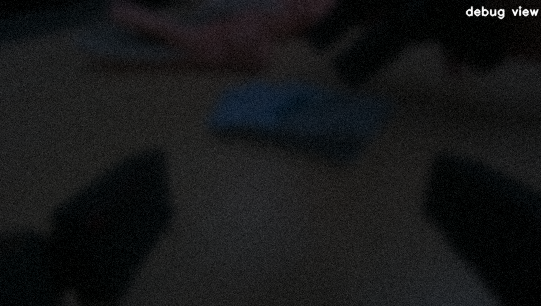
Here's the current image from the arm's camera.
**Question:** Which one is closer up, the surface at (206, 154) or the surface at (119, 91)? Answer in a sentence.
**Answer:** Looking at the surface at (206, 154) and the surface at (119, 91), the camera sits closer to the surface at (206, 154).

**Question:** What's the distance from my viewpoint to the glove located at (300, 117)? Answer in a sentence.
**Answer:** In this image, the depth of the glove located at (300, 117) is roughly 20.3 centimetres.

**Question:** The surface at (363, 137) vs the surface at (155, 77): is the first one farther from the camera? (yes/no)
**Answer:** No

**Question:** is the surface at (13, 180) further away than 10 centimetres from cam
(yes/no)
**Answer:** Yes

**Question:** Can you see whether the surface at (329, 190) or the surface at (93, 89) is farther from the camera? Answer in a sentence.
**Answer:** Looking at the surface at (329, 190) and the surface at (93, 89), the one further back is the surface at (93, 89).

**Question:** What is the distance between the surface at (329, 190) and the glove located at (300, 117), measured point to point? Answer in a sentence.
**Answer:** A string stretched from the surface at (329, 190) to the glove located at (300, 117) would measure 5.8 centimetres.

